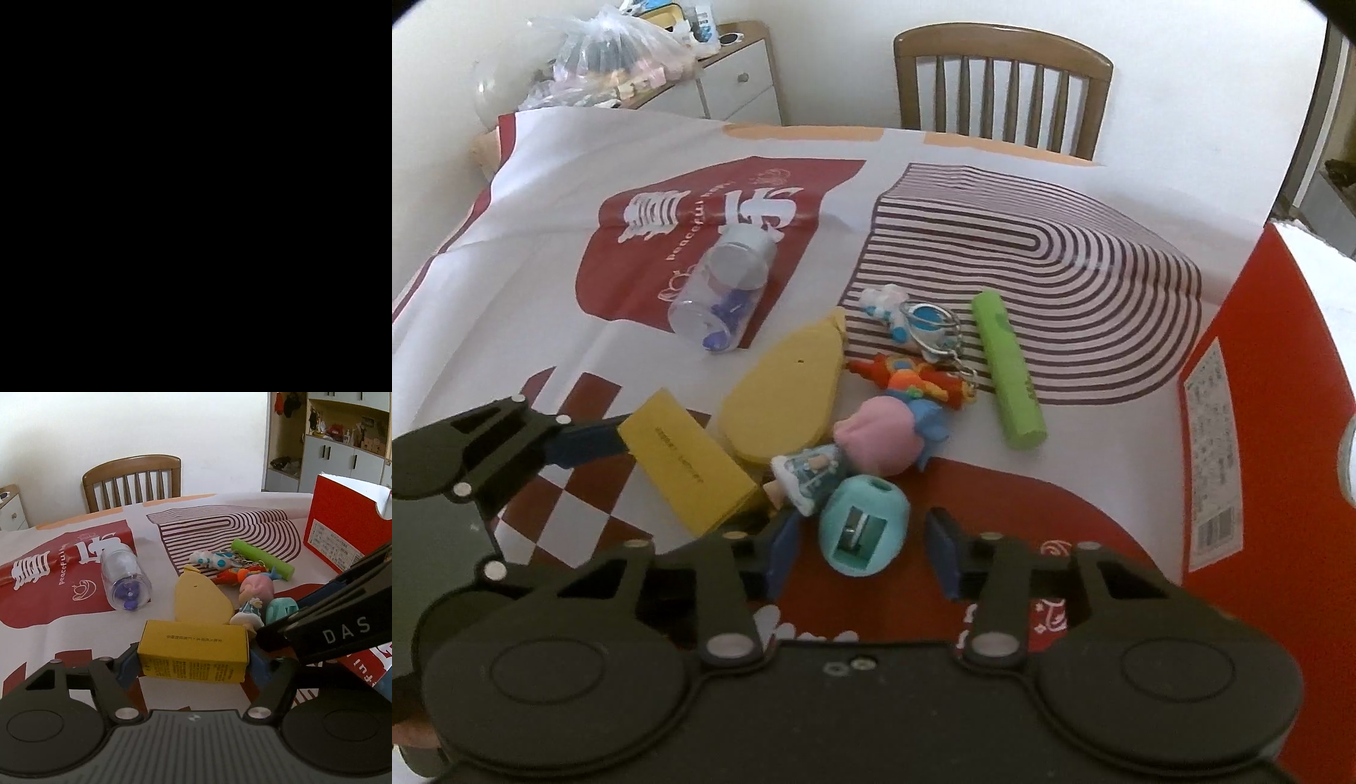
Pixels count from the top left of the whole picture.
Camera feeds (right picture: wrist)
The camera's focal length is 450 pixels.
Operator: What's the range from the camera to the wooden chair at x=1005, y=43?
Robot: 0.647 m.
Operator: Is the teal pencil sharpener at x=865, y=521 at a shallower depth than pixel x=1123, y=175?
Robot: Yes.
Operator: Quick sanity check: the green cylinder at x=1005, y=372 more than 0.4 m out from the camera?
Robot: No.
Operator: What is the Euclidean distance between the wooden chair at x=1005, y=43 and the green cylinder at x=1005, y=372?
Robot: 0.888 m.
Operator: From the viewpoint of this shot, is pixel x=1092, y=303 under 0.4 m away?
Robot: Yes.
